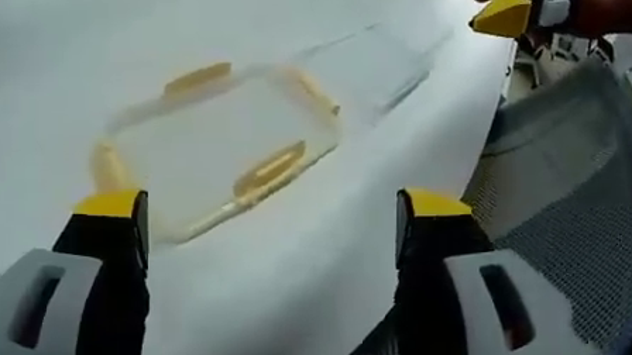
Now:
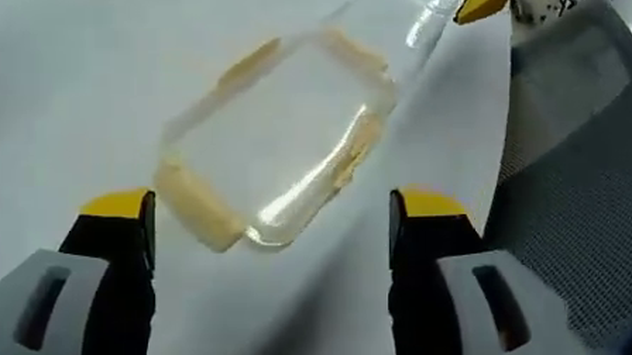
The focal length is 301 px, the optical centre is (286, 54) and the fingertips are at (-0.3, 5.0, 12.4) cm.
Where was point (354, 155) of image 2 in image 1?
[267, 181]
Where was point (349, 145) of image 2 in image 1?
[270, 172]
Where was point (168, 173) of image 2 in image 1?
[100, 153]
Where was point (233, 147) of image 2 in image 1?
[162, 147]
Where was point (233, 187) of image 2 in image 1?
[152, 179]
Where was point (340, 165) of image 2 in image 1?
[250, 185]
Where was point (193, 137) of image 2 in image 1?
[133, 132]
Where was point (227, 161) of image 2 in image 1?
[153, 157]
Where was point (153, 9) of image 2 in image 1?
[145, 21]
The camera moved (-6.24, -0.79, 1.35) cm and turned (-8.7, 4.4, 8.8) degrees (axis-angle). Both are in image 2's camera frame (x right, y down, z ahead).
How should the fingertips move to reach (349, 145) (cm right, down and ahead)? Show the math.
Match in image 1: (270, 172)
Lens distortion: small
Corrected for the turn = (270, 172) rotated by (8.7, -4.4, -8.8) degrees = (262, 125)
Disparity in x = 262 - 349 = -87 px
Pixels from centre = 262 - 286 = -24 px
Depth = (focal length × move right - pixels from centre × move ahead) / disparity = (301 × (-6.24) - (-24) × 1.35) / (-87) = (-1878.24 - (-32.4)) / (-87) = -1845.84 / (-87) = 21.2 cm
Right of the camera ≈ 4.6 cm
Down from the camera ≈ 6.8 cm
Offset = (right, down, depth) - fingertips = (4.6, 6.8, 21.2) - (-0.3, 5.0, 12.4) = (4.9, 1.8, 8.8) cm
Is that point where the fingertips would close? no
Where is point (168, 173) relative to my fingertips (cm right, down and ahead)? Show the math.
Match in image 1: (100, 153)
Lens distortion: too large to triangulate
Depth ≈ 16.5 cm
Right of the camera ≈ -7.3 cm
Down from the camera ≈ 7.4 cm
Offset = (right, down, depth) - fingertips = (-7.3, 7.4, 16.5) - (-0.3, 5.0, 12.4) = (-7.0, 2.4, 4.1) cm
Is that point where the fingertips would close? no
